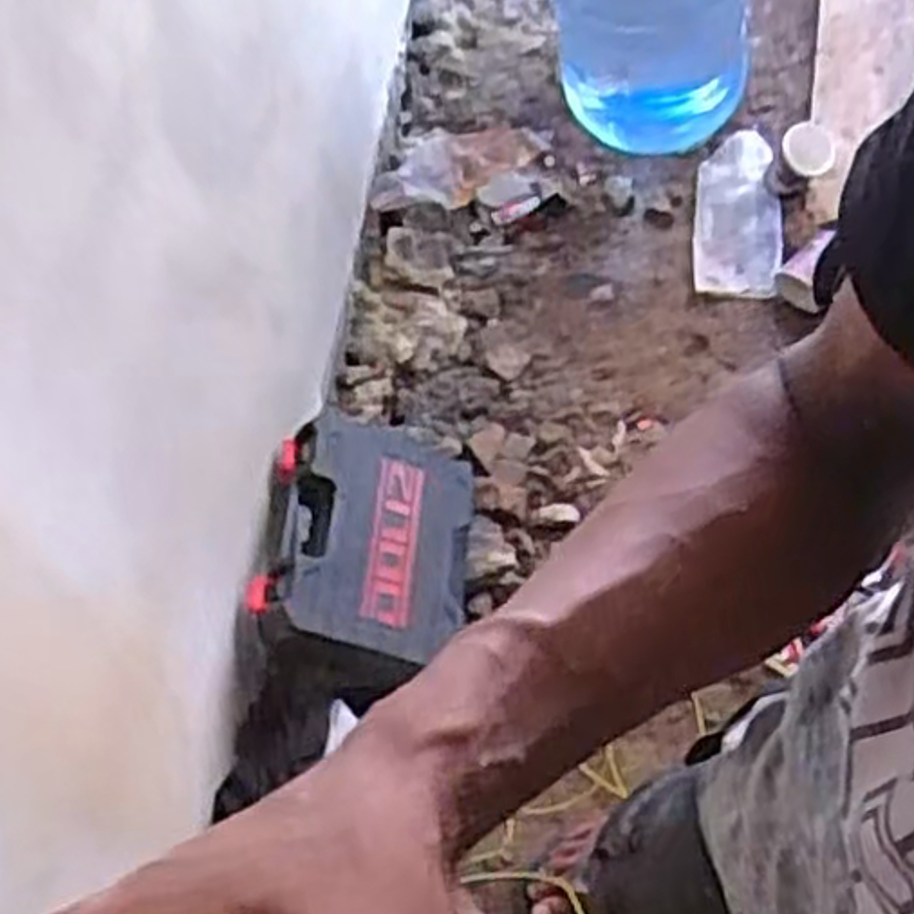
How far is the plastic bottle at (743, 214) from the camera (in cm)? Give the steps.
Edges: (740, 129), (740, 300)
Actual size ≈ 23.9 cm
Apparent size = 300 - 129 = 171 px
Focal length ≈ 1270 px
Depth = focal length × actual size / apparent size = 1270 × 23.9 / 171 = 177.5 cm
